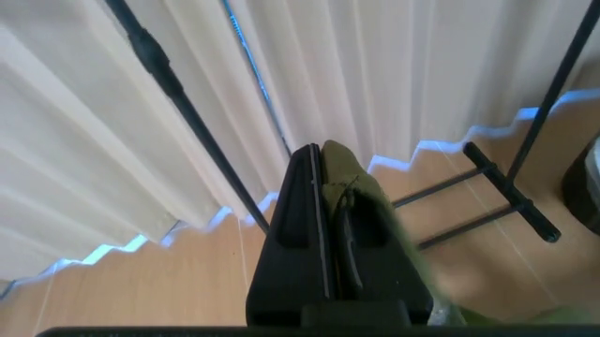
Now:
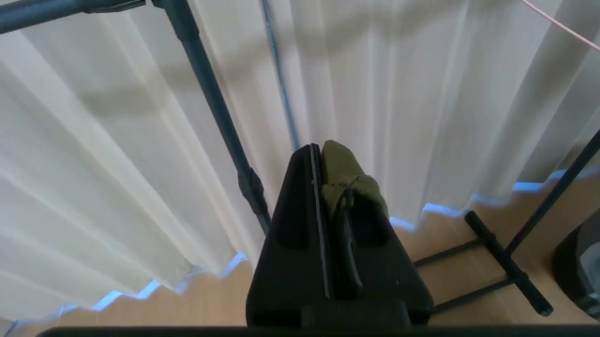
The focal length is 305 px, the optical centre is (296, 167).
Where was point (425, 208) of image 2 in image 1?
[419, 145]
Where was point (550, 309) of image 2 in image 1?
[558, 234]
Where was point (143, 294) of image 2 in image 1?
[131, 247]
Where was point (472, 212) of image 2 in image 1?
[470, 143]
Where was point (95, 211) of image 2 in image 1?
[52, 148]
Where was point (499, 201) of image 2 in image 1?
[501, 129]
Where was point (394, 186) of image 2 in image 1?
[377, 114]
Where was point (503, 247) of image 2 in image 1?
[505, 175]
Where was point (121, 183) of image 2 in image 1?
[73, 116]
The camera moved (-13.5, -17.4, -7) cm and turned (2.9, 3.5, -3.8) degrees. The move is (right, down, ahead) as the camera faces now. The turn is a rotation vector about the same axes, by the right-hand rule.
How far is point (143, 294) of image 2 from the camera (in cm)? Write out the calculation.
Same point in image 1: (131, 247)
Lens distortion: small
Corrected for the turn = (131, 247) rotated by (-2.9, -3.5, 3.8) degrees = (98, 255)
Disparity in x = 98 - 143 = -45 px
Pixels from centre = 98 - 296 = -198 px
Depth = (focal length × move right - pixels from centre × move ahead) / disparity = (305 × (-13.5) - (-198) × (-7)) / (-45) = (-4117.5 - 1386) / (-45) = -5503.5 / (-45) = 122.3 cm
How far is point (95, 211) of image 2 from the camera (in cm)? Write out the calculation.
Same point in image 1: (52, 148)
Lens distortion: small
Corrected for the turn = (52, 148) rotated by (-2.9, -3.5, 3.8) degrees = (22, 145)
Disparity in x = 22 - 95 = -73 px
Pixels from centre = 22 - 296 = -274 px
Depth = (focal length × move right - pixels from centre × move ahead) / disparity = (305 × (-13.5) - (-274) × (-7)) / (-73) = (-4117.5 - 1918) / (-73) = -6035.5 / (-73) = 82.7 cm
